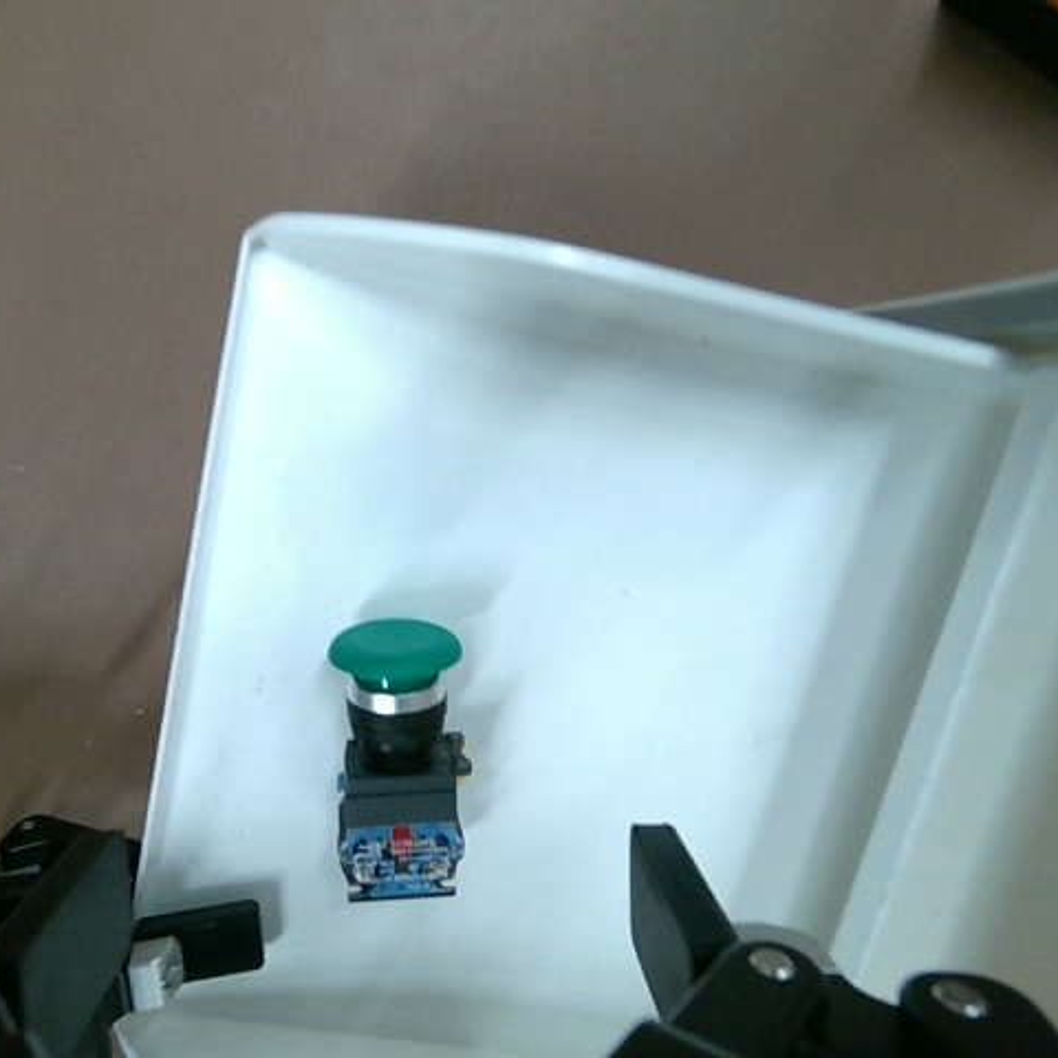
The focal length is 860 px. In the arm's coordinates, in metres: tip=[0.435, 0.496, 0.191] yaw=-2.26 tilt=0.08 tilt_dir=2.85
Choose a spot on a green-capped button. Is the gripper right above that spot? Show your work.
Green-capped button: at (393, 655)
Where the gripper would land: (384, 693)
Error right in the image ≈ 0.004 m
Error up in the image ≈ 0.010 m
Image right, in the arm's axes = (cos(yaw), sin(yaw)) = (cos(-2.26), sin(-2.26)) = (-0.636, -0.772)
Image up, in the arm's axes = (-sin(yaw), cos(yaw)) = (0.772, -0.636)
Move = error right * image right + error up * image up = 0.004 * (-0.636, -0.772) + 0.010 * (0.772, -0.636) = (0.005, -0.009) m
New position = tip + move = (0.435, 0.496) + (0.005, -0.009) = (0.440, 0.487) m
Length of the move = sqrt(0.005^2 + (-0.009)^2) = 0.010 m
Lined up (within 0.02 m)? 0.010 < 0.02, so yes
